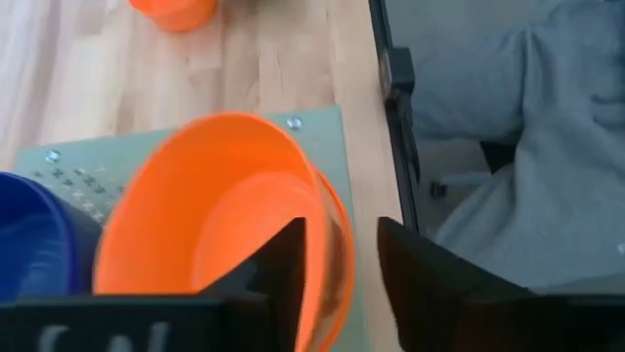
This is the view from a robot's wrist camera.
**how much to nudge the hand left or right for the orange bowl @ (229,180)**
Left by 5.7 cm.

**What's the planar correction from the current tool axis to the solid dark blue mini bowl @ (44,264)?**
Left by 17.7 cm / down by 6.0 cm.

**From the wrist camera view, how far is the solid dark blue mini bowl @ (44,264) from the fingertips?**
Around 19.8 cm.

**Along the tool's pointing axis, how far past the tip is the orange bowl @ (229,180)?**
Around 6.4 cm.

